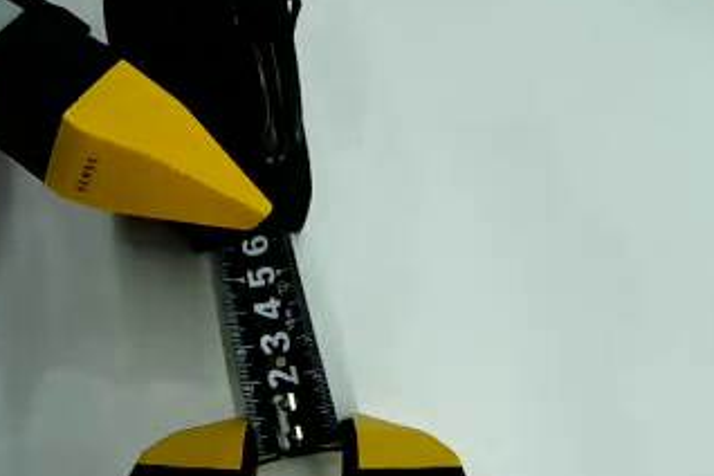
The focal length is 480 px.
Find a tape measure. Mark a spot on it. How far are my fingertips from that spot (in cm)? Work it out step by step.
Where the fingertips would meet: at (313, 402), depth: about 12.5 cm
Tape measure: at (266, 319), depth: about 12.6 cm
Ahead = object depth - fingertip depth = 12.6 - 12.5 = 0.1 cm
Right of the fingertips: about -1.3 cm
Down from the fingertips: about -2.5 cm
Distance = sqrt(ahead^2 + right^2 + down^2) = sqrt(0.1^2 + (-1.3)^2 + (-2.5)^2) = 2.8 cm
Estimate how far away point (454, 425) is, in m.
0.123
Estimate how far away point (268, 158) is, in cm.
12.8
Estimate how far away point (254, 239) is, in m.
0.141
